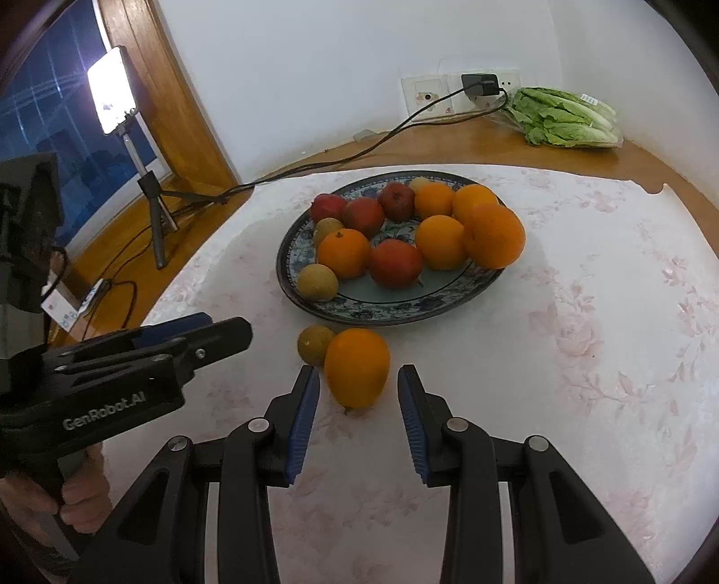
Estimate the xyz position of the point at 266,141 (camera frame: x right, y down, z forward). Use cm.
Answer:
(-16.0, -27.3, 39.9)

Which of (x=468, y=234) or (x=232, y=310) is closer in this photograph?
(x=468, y=234)

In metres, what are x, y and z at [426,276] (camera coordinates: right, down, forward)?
(0.041, -0.015, 0.170)

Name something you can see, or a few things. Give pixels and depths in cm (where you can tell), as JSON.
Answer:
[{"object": "bright light", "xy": [112, 96]}, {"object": "brown fruit", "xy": [314, 344], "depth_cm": 14.1}, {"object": "blue-patterned plate", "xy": [382, 315]}]

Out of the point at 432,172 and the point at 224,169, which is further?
the point at 224,169

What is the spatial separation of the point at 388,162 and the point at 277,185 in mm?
159

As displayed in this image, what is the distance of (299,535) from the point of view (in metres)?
0.094

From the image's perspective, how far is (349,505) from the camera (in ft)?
0.333

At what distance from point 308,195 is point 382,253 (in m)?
0.197

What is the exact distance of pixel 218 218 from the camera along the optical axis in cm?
37.6

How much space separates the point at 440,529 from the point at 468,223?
0.486 feet

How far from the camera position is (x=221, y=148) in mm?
380

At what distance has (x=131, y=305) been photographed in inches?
11.76

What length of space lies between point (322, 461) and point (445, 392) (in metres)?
0.069

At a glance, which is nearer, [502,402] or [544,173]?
[502,402]

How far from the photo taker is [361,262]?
172 mm

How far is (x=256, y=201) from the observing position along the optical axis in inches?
13.56

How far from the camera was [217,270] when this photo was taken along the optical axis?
0.255 m
